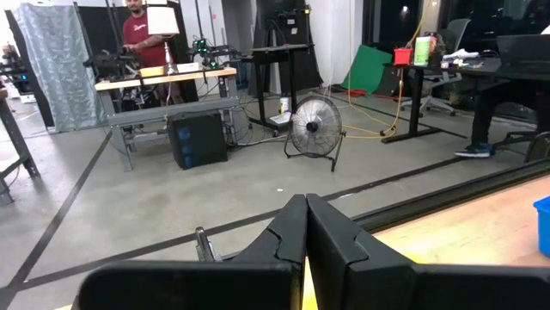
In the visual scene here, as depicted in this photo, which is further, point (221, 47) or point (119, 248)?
point (221, 47)

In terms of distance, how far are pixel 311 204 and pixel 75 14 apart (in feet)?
14.58

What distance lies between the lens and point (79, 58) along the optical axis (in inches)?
139.14

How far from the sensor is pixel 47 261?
5.161 ft

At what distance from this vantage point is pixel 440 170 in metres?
2.15

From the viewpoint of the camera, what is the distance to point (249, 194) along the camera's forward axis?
6.758 feet

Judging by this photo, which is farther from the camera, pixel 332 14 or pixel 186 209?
pixel 332 14

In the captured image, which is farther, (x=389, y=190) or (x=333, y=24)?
(x=333, y=24)

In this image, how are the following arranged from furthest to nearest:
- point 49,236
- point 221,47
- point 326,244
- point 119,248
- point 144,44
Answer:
point 221,47 → point 144,44 → point 49,236 → point 119,248 → point 326,244

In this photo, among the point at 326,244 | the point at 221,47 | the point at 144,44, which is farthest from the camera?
the point at 221,47

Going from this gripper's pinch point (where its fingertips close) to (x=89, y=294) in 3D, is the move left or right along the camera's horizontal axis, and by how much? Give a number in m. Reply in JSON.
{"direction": "left", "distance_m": 0.035}

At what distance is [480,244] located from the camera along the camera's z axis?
31.9 cm

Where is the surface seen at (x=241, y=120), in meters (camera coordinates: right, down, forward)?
(-0.401, -0.407, 3.068)

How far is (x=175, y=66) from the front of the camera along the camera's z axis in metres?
2.57

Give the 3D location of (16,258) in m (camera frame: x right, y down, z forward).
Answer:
(-1.529, 0.590, 1.617)

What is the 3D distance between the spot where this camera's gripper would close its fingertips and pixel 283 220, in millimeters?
30

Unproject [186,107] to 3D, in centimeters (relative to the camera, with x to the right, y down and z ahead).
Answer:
(-80.7, -45.2, 247.5)

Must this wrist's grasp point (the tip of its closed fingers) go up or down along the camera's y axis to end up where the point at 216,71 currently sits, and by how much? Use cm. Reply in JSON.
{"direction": "up", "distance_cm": 78.6}

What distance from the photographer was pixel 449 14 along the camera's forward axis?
11.445 feet

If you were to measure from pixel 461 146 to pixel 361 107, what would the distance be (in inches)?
63.41

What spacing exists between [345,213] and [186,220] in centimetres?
103.6

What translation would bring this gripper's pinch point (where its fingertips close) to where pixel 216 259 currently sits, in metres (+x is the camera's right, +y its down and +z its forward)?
(-0.074, 0.088, 0.183)

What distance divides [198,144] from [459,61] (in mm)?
2198

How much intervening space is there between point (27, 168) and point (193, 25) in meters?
2.59

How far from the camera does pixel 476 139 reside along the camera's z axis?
2296mm

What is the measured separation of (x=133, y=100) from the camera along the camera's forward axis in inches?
113.23

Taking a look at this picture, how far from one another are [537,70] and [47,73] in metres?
4.80
